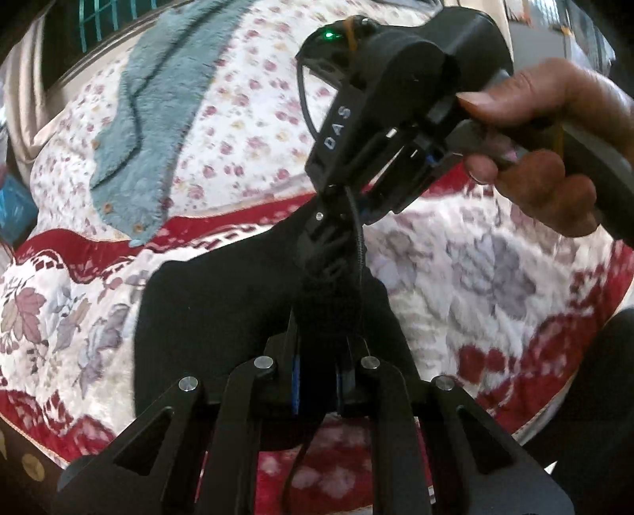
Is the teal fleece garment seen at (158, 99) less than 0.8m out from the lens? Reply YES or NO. YES
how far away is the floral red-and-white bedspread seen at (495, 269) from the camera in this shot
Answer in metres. ~0.242m
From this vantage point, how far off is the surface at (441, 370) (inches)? ~6.9in
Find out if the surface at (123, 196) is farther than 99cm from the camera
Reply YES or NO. NO
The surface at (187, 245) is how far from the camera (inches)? ~14.7in
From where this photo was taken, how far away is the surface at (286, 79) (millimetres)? ~431mm
